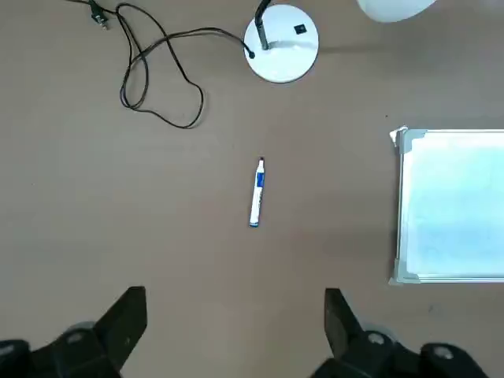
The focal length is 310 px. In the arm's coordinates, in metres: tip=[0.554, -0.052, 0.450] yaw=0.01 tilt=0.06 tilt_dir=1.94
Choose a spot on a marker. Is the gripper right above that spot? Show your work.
Marker: pixel (260, 172)
Where the gripper would land: (258, 204)
Offset right in the image ≈ 0.005 m
Offset up in the image ≈ 0.061 m
Image right, in the arm's axes = (cos(yaw), sin(yaw)) = (cos(0.01), sin(0.01)) = (1.000, 0.010)
Image up, in the arm's axes = (-sin(yaw), cos(yaw)) = (-0.010, 1.000)
Move = offset right · image right + offset up · image up = 0.005 · (1.000, 0.010) + 0.061 · (-0.010, 1.000) = (0.004, 0.061) m
Target = tip + move = (0.554, -0.052) + (0.004, 0.061) = (0.558, 0.009) m
Length of the move = √(0.004² + 0.061²) = 0.061 m
Lined up (within 0.02 m)? 0.061 ≥ 0.02, so no
